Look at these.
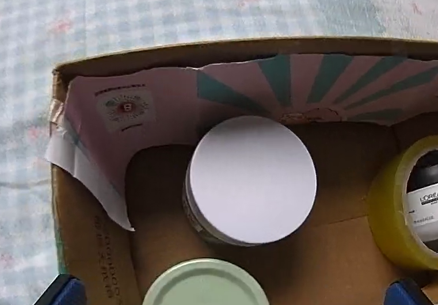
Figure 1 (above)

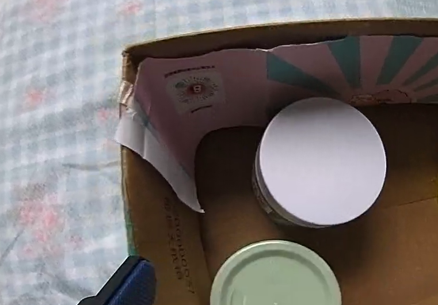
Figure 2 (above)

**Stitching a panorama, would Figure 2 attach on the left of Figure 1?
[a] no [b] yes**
b

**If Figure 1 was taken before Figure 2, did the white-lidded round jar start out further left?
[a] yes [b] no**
a

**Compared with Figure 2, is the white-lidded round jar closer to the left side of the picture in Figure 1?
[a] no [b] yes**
b

